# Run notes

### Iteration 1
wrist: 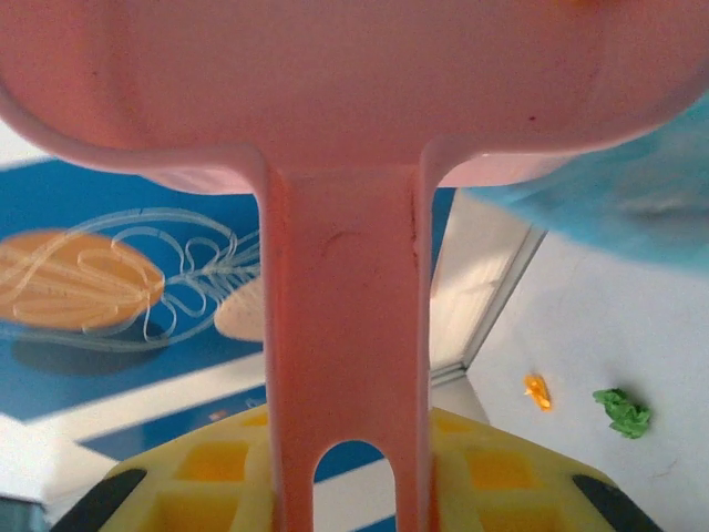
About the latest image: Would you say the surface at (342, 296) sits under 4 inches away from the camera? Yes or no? Yes

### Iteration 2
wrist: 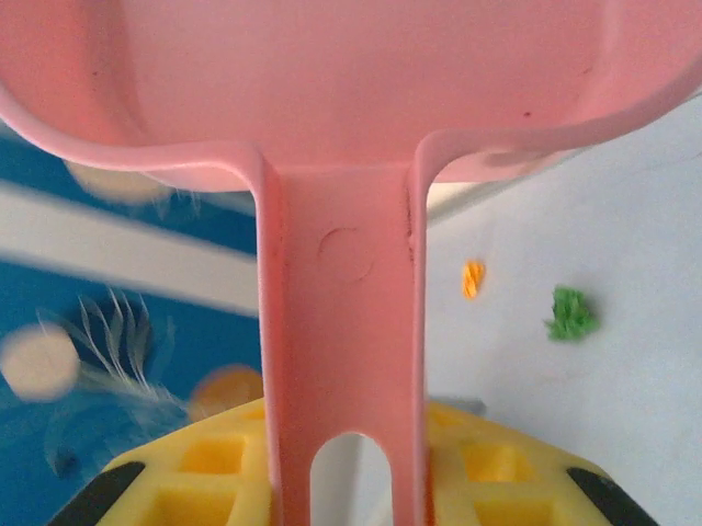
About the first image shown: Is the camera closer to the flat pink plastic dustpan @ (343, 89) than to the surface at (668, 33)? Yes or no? No
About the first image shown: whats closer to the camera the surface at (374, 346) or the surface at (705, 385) The surface at (374, 346) is closest.
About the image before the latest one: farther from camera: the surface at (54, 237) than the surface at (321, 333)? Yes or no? Yes
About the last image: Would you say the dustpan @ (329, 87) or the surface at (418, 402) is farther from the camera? Probably the dustpan @ (329, 87).
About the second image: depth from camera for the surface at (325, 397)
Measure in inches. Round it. Somewhere near 3 inches.
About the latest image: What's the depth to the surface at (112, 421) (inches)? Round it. The depth is 28 inches.
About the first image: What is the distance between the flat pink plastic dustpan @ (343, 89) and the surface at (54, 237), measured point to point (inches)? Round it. I get 14 inches.
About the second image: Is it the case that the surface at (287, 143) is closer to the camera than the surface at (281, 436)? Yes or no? No
